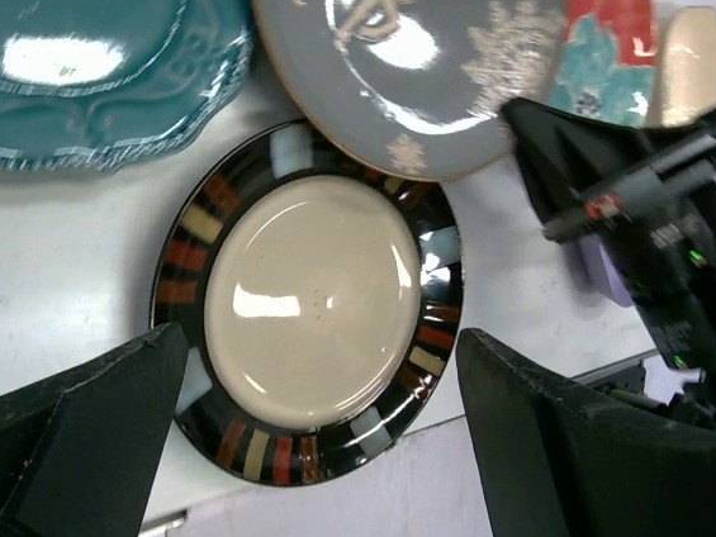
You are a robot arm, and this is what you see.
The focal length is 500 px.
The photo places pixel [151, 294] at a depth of 9.2 inches.
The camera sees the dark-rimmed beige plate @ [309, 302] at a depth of 12.5 inches.
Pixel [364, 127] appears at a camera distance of 11.3 inches.
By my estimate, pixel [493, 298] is 17.0 inches from the camera.
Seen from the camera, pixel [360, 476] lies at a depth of 14.5 inches.
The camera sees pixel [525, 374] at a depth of 4.0 inches.
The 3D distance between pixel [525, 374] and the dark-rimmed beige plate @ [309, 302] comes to 8.9 inches.
